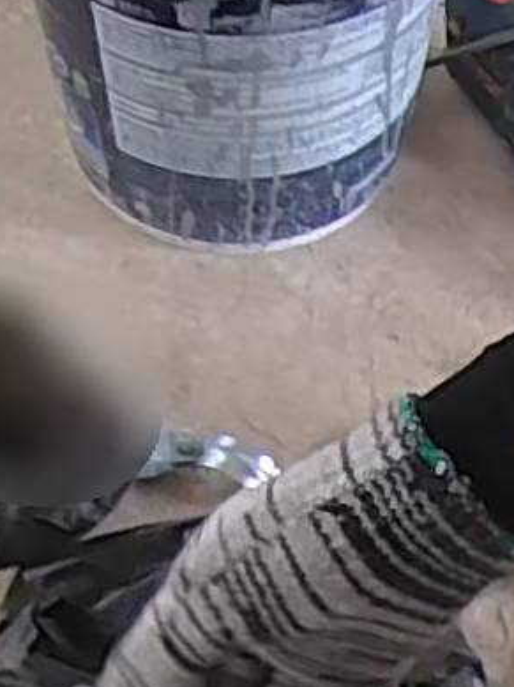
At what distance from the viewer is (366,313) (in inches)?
31.30

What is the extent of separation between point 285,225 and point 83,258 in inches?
5.85

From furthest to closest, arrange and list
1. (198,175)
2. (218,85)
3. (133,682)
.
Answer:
(198,175) > (218,85) > (133,682)

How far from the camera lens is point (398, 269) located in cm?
81.6

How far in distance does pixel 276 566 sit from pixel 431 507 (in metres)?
0.05

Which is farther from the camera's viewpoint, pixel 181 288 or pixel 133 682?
pixel 181 288

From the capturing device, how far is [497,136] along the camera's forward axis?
0.87 meters

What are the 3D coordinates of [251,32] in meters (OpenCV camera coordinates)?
(-0.003, -0.174, 0.624)

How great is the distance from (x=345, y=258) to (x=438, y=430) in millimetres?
479

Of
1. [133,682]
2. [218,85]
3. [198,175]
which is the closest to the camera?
[133,682]

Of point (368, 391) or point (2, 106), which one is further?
point (2, 106)

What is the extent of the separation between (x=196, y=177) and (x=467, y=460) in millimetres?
427

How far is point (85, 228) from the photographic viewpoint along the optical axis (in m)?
0.84

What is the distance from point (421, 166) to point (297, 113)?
0.659 feet

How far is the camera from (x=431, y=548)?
1.192 ft

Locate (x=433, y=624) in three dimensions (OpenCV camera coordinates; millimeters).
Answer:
(59, 93, 385)

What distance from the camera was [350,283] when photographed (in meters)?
0.81

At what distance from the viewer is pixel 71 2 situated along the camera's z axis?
66.2 cm

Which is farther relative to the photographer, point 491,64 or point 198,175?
point 491,64

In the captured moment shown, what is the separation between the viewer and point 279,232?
2.614 feet

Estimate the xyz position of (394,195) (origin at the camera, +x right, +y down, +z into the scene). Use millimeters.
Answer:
(105, -113, 850)

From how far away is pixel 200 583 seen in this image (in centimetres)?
35.8

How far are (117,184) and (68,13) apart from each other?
0.15 m
